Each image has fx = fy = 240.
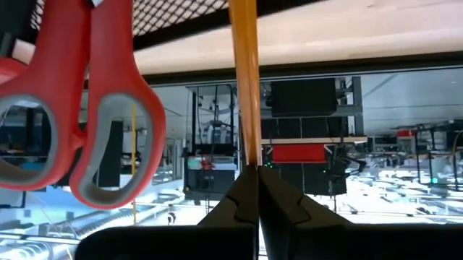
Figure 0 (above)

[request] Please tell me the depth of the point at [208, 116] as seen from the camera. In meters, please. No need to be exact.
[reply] 3.4
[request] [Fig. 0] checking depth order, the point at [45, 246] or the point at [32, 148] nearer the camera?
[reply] point at [32, 148]
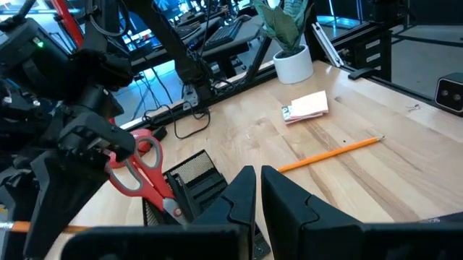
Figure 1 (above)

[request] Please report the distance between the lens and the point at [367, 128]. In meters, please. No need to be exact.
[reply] 0.4
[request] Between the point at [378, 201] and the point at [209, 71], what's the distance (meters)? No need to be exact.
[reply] 0.6
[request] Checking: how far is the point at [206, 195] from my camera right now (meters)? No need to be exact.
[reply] 0.4
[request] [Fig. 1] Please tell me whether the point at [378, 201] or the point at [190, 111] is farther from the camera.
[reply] point at [190, 111]
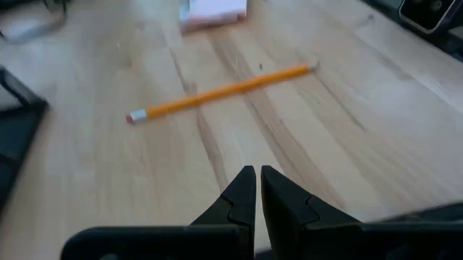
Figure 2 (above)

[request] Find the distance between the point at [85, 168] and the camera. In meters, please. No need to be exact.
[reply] 0.2
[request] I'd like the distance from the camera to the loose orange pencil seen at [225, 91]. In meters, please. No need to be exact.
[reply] 0.2
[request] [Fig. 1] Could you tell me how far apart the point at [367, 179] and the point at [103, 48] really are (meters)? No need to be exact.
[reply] 0.4
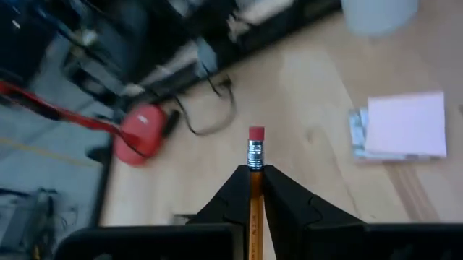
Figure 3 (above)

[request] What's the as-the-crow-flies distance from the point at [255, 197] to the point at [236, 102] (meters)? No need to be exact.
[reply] 0.3
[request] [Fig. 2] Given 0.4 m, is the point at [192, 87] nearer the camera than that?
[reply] yes
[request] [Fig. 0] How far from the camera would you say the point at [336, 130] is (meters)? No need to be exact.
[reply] 2.8
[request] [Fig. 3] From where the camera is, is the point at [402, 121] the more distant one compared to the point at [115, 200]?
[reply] no
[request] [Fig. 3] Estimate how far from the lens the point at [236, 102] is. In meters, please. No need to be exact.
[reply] 0.4
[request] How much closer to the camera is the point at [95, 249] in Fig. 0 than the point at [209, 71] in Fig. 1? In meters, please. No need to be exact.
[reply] 0.7
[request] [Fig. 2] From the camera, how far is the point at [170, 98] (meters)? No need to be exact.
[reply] 0.2
